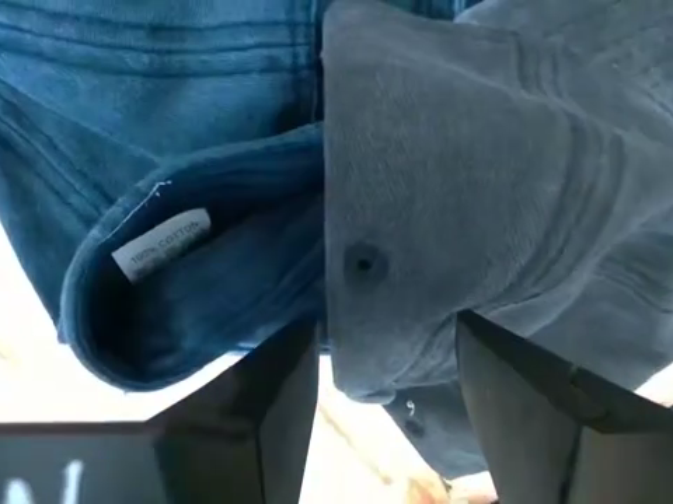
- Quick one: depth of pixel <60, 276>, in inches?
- About 5.6 in.
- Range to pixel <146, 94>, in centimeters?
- About 12.6 cm.
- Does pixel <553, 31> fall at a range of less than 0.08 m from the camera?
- No.
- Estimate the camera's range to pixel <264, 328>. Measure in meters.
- About 0.120 m.
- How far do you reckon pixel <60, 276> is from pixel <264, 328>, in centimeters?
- About 7.1 cm.
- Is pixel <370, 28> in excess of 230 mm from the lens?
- No.
